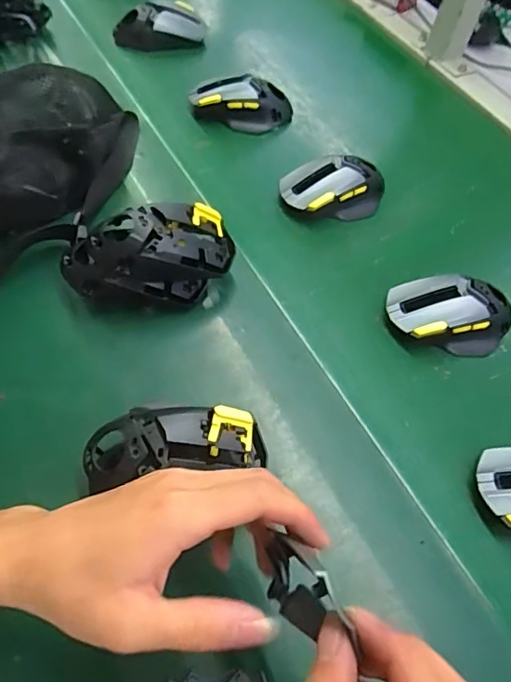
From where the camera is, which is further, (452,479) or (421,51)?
(421,51)

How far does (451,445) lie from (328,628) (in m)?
0.236

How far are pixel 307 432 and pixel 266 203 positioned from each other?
0.850 feet

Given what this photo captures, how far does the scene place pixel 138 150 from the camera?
0.556 meters

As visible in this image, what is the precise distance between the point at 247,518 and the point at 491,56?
2.464 feet

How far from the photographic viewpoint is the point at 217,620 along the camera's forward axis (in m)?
0.227

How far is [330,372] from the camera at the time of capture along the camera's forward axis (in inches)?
17.59

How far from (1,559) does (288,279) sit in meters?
0.336

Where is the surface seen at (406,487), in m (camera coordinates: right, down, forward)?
(0.112, 0.109, 0.391)

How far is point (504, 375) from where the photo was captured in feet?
1.489

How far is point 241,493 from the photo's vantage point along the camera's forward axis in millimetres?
244

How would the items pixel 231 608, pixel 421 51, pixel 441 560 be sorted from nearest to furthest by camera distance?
pixel 231 608 → pixel 441 560 → pixel 421 51

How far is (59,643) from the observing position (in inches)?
12.54

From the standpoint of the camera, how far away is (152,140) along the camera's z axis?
57.0cm

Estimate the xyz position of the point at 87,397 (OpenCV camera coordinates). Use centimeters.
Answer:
(-13.1, 4.4, 41.1)

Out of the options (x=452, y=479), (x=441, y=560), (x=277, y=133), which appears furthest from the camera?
(x=277, y=133)

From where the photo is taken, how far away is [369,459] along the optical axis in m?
0.396

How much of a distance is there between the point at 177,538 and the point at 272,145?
0.490m

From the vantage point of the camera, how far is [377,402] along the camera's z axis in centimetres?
43.4

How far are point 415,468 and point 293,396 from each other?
0.360 ft

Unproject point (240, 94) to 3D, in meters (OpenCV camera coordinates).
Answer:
(-0.017, -0.278, 0.590)

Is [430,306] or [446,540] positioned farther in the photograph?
[430,306]

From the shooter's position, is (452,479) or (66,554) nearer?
(66,554)
